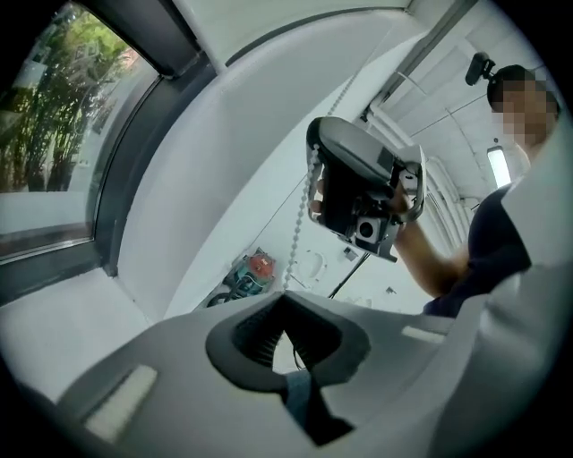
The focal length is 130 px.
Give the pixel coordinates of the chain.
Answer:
(295, 241)

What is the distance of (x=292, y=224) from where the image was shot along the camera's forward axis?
1.584m

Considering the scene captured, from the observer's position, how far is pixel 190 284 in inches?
12.28

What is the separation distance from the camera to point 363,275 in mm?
1842

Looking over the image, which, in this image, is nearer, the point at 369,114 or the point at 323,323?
the point at 323,323

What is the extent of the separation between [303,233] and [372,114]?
1.803 metres

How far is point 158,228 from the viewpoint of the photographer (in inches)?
8.91

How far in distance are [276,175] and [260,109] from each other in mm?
156

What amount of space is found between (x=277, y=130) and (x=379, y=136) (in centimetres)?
216.5

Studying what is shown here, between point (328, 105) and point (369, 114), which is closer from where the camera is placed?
point (328, 105)

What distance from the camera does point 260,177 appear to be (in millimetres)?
234

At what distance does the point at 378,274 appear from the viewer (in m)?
1.850

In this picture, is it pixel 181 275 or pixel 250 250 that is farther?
pixel 250 250

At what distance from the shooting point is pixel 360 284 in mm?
1856

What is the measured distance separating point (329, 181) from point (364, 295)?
98.06 inches

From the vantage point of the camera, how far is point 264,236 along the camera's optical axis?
1.552 metres

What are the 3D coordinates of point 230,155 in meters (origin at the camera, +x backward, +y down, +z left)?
(-0.201, -0.119, 0.086)

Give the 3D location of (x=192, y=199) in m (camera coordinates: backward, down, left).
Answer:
(-0.213, -0.049, 0.160)
